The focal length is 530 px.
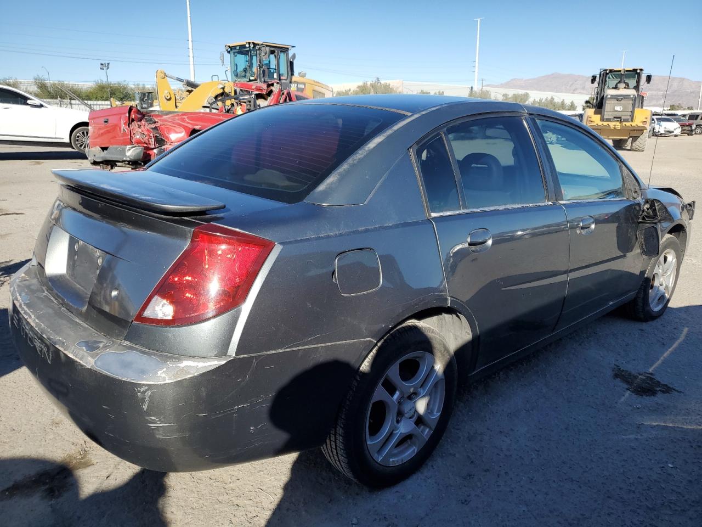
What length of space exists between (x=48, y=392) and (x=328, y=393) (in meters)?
1.09

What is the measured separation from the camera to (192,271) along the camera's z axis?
1789mm

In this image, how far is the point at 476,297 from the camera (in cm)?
254

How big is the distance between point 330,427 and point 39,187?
9.64 m

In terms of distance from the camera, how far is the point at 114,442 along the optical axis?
6.10ft

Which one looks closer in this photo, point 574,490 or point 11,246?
point 574,490

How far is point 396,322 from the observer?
85.4 inches

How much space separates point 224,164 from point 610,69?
2574 cm

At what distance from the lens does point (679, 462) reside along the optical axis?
8.70 feet

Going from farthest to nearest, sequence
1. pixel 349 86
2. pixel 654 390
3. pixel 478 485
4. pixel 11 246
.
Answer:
1. pixel 349 86
2. pixel 11 246
3. pixel 654 390
4. pixel 478 485

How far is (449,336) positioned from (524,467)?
0.74 meters

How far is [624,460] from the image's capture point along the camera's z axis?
265 cm

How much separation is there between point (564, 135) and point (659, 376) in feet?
5.60

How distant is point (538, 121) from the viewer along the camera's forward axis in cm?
324

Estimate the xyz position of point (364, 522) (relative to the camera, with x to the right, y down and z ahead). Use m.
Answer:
(0.06, 1.06, 2.20)

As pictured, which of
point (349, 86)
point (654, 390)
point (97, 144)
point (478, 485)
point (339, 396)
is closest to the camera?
point (339, 396)

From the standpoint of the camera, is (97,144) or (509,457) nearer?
(509,457)

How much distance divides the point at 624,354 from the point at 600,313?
1.24 feet

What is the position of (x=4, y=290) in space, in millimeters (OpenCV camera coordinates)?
(-2839, 222, 4371)

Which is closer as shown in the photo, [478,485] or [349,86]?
[478,485]

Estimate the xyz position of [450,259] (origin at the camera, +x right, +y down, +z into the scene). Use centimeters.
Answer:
(44, -2, 238)

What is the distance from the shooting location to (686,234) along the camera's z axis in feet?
15.5

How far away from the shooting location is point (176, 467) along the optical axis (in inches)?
73.7
